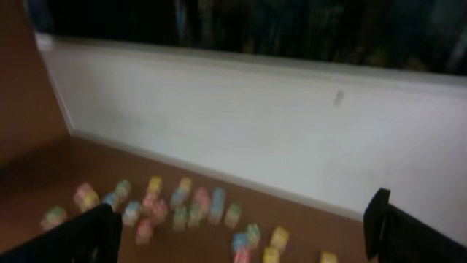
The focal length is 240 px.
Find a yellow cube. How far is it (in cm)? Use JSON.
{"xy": [270, 250], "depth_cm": 53.2}
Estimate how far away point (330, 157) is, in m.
0.629
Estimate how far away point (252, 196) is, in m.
0.722
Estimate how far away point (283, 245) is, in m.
0.556
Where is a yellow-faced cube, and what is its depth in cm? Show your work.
Position in the image: (279, 238)
Edges: (275, 247), (284, 229)
Apparent size = √((284 - 275)² + (247 - 229)²) = 20 px
True size ≈ 4.6 cm
Depth = focal length × true size / apparent size = 240 × 4.6 / 20 = 55.2 cm
